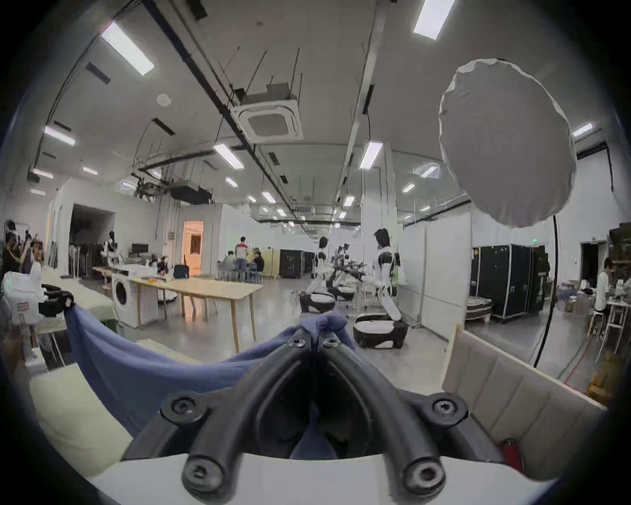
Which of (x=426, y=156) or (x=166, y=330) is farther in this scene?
(x=426, y=156)

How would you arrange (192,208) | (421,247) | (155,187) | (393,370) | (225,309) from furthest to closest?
(192,208), (155,187), (225,309), (421,247), (393,370)

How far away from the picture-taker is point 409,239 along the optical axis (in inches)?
131.10

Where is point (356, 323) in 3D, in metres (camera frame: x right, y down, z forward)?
(0.540, 0.928, 2.297)

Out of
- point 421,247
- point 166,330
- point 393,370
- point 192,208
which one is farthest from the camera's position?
point 192,208

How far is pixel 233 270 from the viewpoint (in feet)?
20.423

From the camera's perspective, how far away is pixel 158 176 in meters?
5.258

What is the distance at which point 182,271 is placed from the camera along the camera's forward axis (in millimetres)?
2191

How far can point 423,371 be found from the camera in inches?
57.65

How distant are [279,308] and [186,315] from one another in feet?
6.413

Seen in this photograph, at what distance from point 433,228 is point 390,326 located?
66.01 inches

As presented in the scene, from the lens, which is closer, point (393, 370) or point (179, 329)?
point (393, 370)

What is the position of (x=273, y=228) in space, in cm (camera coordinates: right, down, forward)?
(-188.2, -112.1, 826.3)

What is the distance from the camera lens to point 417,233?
3.035 m

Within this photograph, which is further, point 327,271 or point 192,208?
point 192,208

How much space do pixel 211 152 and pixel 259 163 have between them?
4.398ft

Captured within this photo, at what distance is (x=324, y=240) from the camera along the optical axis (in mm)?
3828

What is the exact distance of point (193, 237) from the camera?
674.5cm

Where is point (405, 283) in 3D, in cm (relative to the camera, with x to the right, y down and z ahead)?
(158.7, 53.8, 302.9)

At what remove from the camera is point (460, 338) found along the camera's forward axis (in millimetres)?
653

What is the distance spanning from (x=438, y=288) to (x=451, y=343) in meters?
2.007

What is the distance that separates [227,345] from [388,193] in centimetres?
582.4

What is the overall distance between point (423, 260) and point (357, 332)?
1687mm
